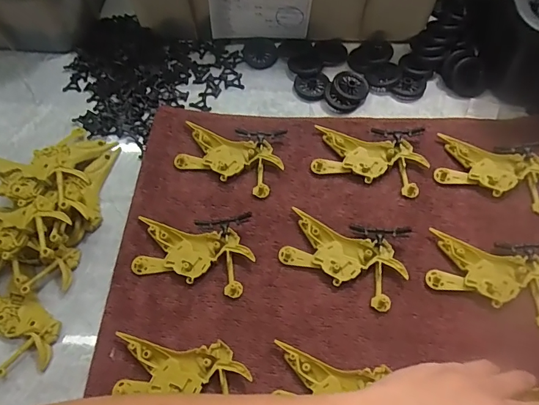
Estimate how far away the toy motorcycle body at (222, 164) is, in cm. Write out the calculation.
Opposite edges: (191, 135), (284, 169)
Actual size: about 9.5 cm
Size in pixels = sqrt((284 - 191)^2 + (169 - 135)^2) = 99 px
Focal length: about 430 px
Depth = focal length * actual size / size in pixels = 430 * 9.5 / 99 = 41.3 cm
